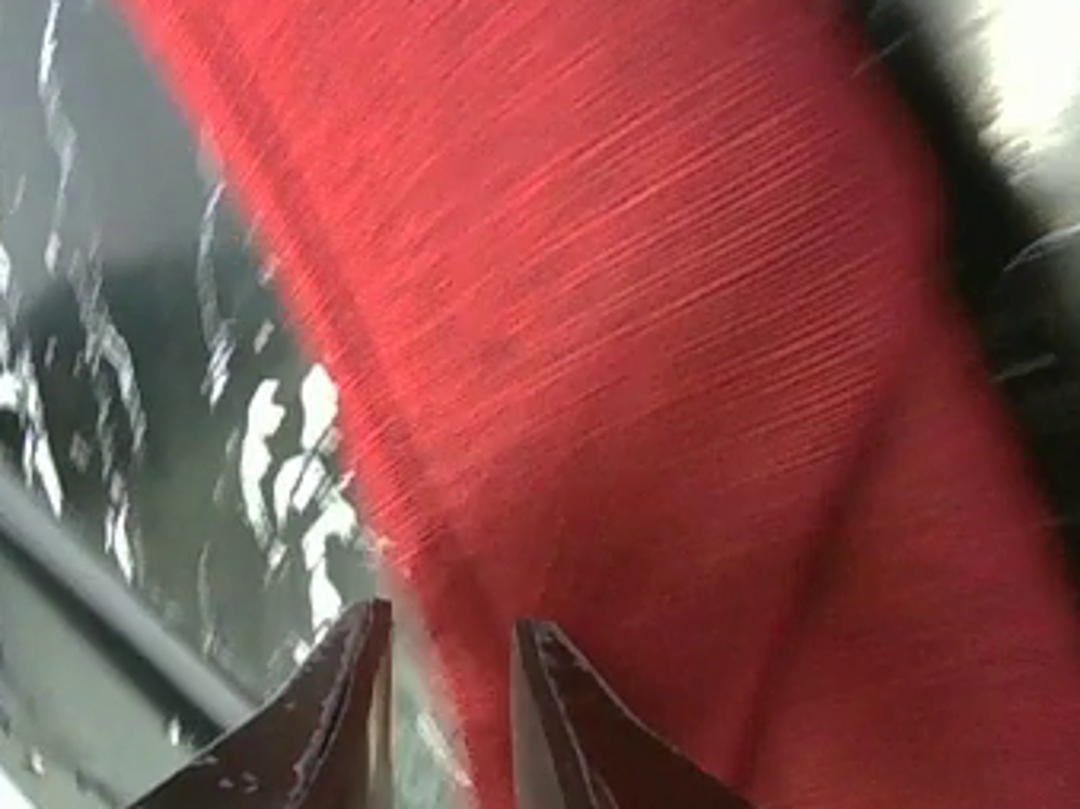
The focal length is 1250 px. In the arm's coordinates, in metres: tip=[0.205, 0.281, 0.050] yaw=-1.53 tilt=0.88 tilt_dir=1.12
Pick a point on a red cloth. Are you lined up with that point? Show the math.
Red cloth: at (565, 148)
Spot straight below the gripper: (522, 595)
Offset right in the picture ≈ 0.000 m
Offset up in the picture ≈ 0.055 m
Picture right, in the arm's axes = (cos(yaw), sin(yaw)) = (cos(-1.53), sin(-1.53)) = (0.041, -0.999)
Picture up, in the arm's axes = (-sin(yaw), cos(yaw)) = (0.999, 0.041)
Move = offset right × picture right + offset up × picture up = 0.000 × (0.041, -0.999) + 0.055 × (0.999, 0.041) = (0.055, 0.002) m
New position = tip + move = (0.205, 0.281) + (0.055, 0.002) = (0.260, 0.283) m
Distance to move = √(0.055² + 0.002²) = 0.055 m
Lined up (within 0.02 m)? 0.055 ≥ 0.02, so no
